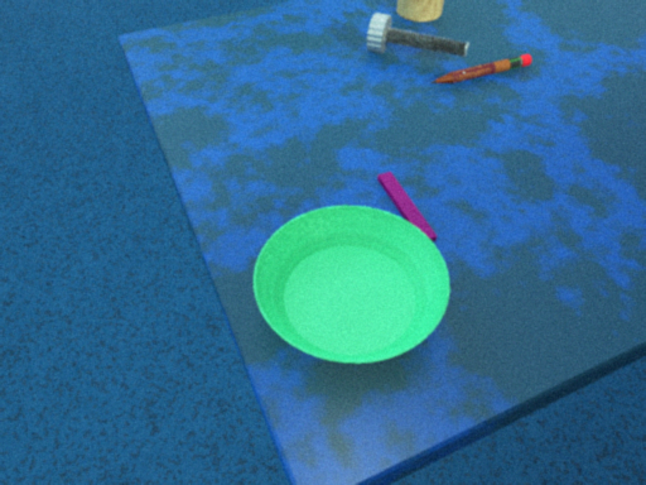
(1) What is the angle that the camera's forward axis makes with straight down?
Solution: 41°
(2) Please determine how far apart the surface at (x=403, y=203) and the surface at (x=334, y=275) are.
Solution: 3.5 inches
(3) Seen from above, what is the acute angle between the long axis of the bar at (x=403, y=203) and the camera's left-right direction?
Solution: 68°
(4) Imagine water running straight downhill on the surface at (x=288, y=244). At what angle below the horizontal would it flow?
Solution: 54°
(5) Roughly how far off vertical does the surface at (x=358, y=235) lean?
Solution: 39°
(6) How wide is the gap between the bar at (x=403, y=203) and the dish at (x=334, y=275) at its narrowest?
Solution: 1.0 inches
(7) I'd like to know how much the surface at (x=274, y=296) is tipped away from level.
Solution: 51°
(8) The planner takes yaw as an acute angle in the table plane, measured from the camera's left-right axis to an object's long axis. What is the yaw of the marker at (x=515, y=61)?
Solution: 22°
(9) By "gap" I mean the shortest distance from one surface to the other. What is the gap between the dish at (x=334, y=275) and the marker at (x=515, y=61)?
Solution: 8.4 inches
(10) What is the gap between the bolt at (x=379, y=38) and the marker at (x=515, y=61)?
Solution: 0.5 inches
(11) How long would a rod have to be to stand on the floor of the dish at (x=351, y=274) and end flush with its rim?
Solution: 0.9 inches
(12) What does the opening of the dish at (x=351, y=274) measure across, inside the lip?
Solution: 4.7 inches
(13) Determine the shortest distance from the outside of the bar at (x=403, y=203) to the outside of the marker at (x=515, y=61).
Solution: 5.6 inches
